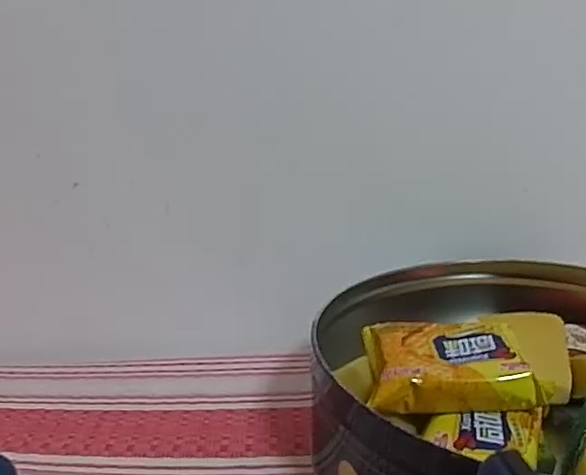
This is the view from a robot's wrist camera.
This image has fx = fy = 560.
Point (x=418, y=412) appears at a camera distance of 281 mm.
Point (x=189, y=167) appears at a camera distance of 428 mm.
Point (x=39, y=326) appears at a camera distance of 451 mm.
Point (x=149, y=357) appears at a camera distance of 464 mm.
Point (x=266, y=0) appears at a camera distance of 399 mm.
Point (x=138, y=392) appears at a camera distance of 403 mm.
